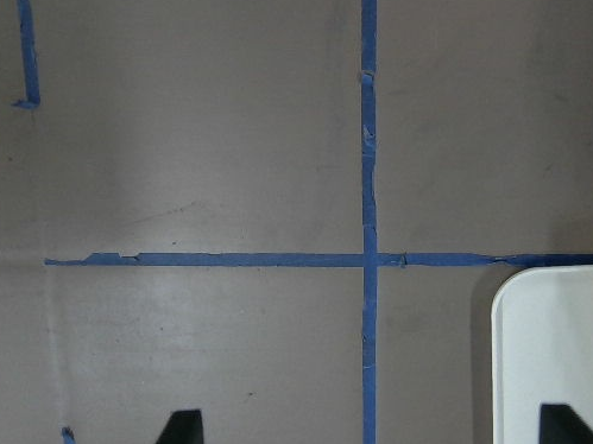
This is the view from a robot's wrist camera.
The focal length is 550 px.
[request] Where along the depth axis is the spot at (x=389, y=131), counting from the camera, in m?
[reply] 0.383 meters
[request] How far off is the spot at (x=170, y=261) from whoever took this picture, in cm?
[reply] 42.1 centimeters
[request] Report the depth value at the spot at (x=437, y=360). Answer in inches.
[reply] 16.1 inches
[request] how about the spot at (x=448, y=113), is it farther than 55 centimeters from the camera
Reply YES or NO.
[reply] NO
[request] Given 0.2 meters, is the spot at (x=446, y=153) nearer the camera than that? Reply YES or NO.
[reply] NO
